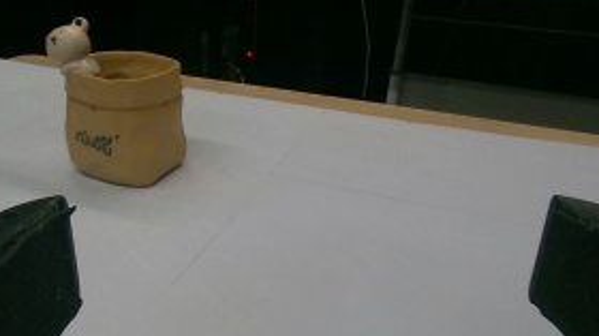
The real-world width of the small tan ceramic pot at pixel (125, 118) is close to 8 cm.
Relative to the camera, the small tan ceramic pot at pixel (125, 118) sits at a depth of 30 cm.
